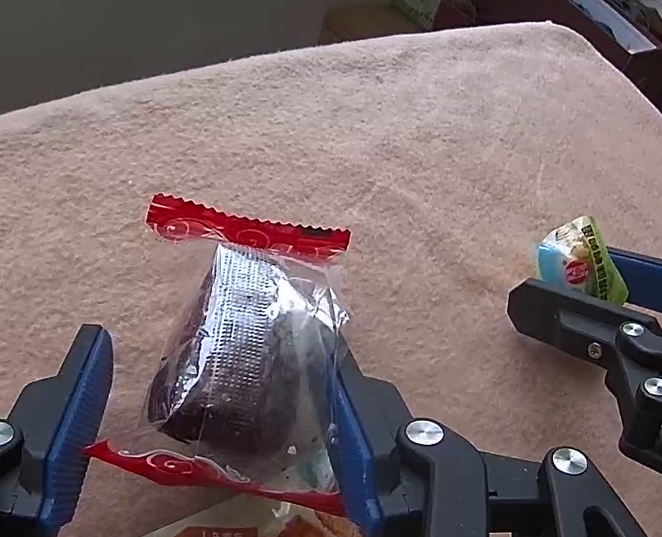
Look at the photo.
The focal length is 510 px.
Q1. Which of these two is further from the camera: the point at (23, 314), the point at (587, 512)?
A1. point at (23, 314)

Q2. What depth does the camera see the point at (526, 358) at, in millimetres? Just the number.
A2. 164

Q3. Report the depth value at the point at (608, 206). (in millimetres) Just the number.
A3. 224

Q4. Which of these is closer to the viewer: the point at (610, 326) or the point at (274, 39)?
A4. point at (610, 326)

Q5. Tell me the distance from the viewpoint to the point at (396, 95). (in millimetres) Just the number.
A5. 225

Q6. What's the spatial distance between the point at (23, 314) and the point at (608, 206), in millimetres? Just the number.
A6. 249

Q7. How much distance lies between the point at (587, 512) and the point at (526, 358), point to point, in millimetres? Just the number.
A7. 100

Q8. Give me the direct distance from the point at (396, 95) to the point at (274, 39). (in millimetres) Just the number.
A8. 587

